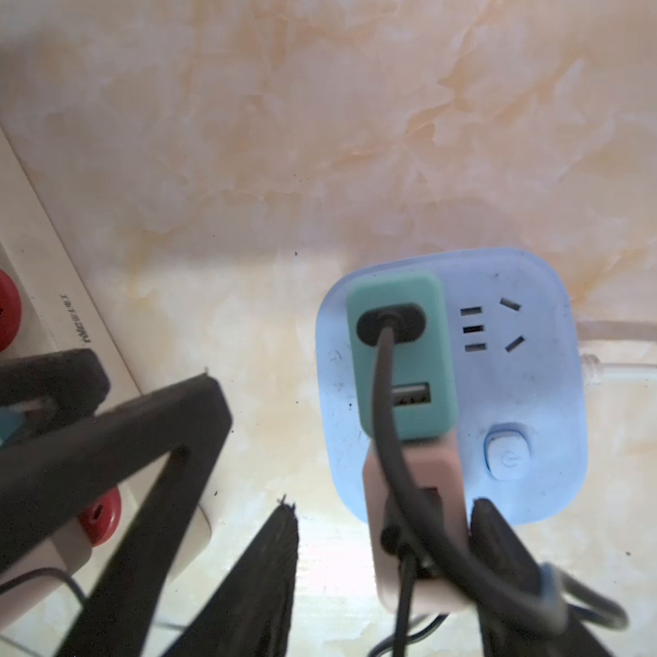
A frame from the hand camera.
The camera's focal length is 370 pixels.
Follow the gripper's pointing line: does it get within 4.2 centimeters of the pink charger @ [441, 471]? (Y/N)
Y
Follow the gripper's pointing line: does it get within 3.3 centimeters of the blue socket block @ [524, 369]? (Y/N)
N
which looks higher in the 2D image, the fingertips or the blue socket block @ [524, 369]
In the 2D image, the blue socket block @ [524, 369] appears higher than the fingertips.
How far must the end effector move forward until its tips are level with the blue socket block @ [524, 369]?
Measured along the approach axis, the fingertips are short of the blue socket block @ [524, 369] by 2.0 inches.
